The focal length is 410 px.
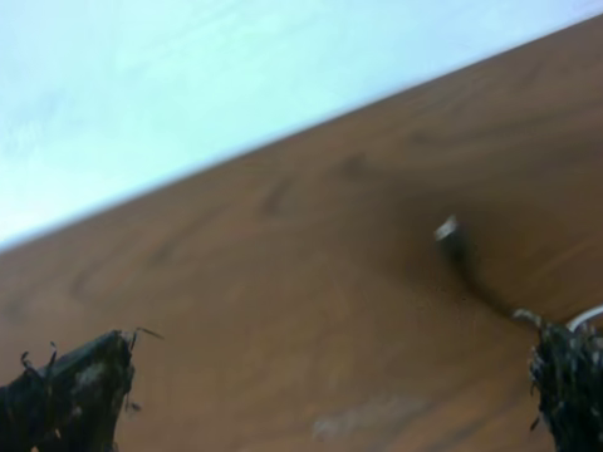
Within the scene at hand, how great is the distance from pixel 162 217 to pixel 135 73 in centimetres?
15.8

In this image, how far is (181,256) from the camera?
0.430 metres

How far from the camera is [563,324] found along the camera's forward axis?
0.277m

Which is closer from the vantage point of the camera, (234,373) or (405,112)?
(234,373)

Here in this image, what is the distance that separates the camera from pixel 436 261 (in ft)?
1.092

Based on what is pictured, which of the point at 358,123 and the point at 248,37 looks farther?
the point at 358,123

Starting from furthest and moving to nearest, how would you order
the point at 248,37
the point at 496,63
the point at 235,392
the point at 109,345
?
the point at 496,63 → the point at 248,37 → the point at 235,392 → the point at 109,345

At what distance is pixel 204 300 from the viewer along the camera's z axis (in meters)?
0.392

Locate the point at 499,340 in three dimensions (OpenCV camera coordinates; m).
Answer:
(0.143, 0.083, 0.286)

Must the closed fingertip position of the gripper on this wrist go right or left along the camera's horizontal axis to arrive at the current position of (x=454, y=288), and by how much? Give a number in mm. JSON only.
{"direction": "right", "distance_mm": 116}

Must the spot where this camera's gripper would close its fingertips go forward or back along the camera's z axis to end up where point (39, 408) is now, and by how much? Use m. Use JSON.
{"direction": "back", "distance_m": 0.019}

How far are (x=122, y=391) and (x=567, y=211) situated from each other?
0.339m

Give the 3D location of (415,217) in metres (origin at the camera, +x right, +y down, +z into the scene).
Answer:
(0.102, -0.007, 0.359)

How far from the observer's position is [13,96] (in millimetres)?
384

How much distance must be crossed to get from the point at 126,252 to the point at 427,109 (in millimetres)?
361

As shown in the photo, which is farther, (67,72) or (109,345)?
(67,72)

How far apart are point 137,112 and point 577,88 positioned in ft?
1.402

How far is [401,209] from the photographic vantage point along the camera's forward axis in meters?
0.369

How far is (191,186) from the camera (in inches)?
18.81

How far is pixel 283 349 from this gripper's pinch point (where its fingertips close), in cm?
25.6

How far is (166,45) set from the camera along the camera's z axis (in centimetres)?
36.5

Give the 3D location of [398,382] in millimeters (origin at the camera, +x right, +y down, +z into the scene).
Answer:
(72, 115, 297)

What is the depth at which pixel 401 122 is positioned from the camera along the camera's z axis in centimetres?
41.9

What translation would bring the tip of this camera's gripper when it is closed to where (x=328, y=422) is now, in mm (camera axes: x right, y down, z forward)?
(16, 111, 206)

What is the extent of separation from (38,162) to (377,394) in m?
0.419

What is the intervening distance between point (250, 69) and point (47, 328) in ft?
1.132

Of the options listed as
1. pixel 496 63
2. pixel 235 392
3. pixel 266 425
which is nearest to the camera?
pixel 266 425
